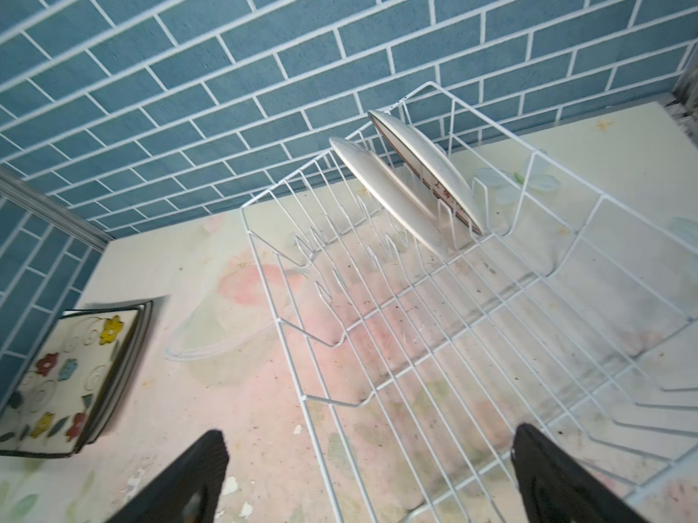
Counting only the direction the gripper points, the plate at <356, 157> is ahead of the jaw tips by 25.9 centimetres.
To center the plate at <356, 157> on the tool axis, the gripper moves 0.5 centimetres to the left and 5.1 centimetres up.
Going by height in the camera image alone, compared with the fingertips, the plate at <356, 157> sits higher.
